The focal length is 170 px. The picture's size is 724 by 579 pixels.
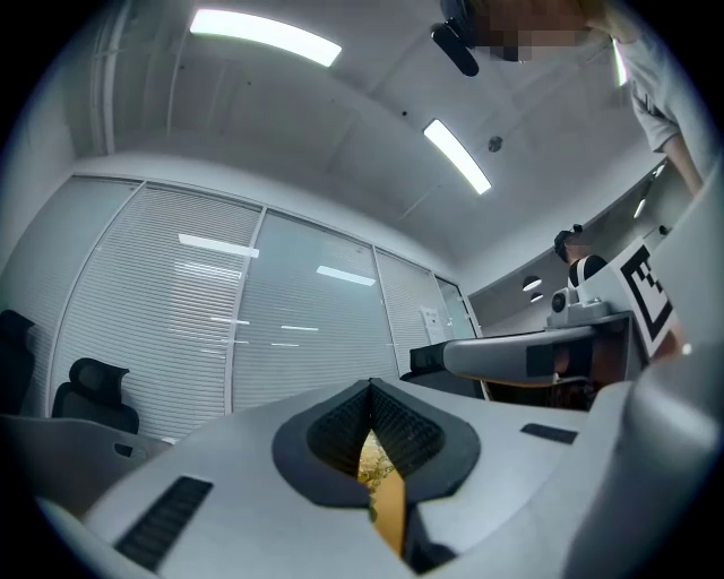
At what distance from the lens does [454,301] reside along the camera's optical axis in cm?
241.1

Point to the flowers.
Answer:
(372, 459)

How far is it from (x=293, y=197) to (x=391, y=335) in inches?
58.80

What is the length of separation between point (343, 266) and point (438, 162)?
7.064 feet

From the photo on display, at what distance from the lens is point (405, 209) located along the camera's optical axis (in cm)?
264.7

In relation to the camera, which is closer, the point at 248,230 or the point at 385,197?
the point at 248,230

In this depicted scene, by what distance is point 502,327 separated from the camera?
3.697 meters

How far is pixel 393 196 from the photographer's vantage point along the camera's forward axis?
2.420 metres

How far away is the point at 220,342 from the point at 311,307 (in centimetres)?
54.2

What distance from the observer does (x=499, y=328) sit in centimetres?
376.4

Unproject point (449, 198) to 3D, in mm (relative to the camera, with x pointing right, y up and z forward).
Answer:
(1428, 1567, 2461)

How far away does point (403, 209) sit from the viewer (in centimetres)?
264.2

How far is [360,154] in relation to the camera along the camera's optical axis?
186.3 cm

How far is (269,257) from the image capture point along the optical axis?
1.014 metres

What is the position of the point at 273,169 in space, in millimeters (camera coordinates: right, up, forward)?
(-932, 1271, 1409)

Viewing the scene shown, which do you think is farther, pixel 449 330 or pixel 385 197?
pixel 385 197

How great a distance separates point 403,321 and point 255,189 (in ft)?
5.604

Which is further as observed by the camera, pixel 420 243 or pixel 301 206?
pixel 420 243
